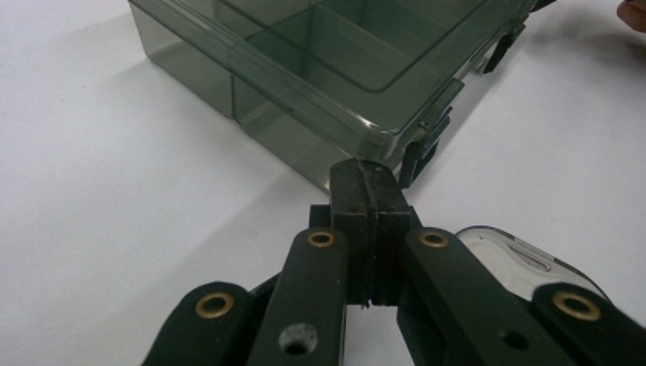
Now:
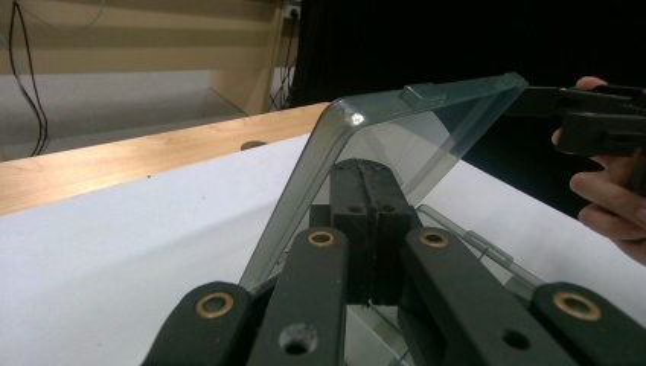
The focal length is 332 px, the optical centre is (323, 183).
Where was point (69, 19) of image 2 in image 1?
out of view
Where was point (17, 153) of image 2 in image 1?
out of view
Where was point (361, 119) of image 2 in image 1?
moved
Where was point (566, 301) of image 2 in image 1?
on the gripper
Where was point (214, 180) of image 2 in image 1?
out of view
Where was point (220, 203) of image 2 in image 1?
out of view
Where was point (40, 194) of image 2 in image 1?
out of view
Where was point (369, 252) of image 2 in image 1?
on the gripper
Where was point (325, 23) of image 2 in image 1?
out of view
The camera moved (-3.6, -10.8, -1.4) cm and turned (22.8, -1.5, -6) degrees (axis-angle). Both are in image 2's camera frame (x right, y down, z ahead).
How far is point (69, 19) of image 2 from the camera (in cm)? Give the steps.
Same point in image 1: out of view, so can't triangulate
Depth by eye ≈ 109.3 cm
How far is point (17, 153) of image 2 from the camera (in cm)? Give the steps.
Same point in image 1: out of view, so can't triangulate
Depth by eye ≈ 123.9 cm
